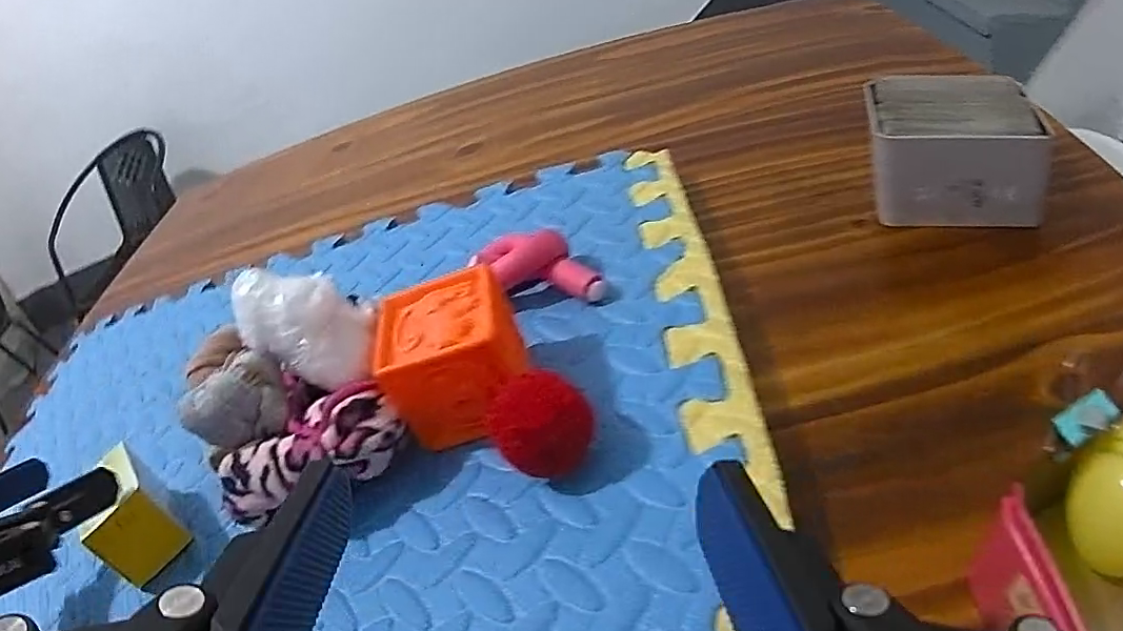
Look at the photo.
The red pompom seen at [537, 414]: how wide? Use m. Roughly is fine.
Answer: In reality, the red pompom seen at [537, 414] is 0.04 meters wide.
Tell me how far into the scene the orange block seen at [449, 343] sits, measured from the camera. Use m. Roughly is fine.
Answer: In camera coordinates, the orange block seen at [449, 343] has a depth of 0.26 meters.
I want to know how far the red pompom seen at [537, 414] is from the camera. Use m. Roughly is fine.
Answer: The scene depth at the red pompom seen at [537, 414] is 0.23 meters.
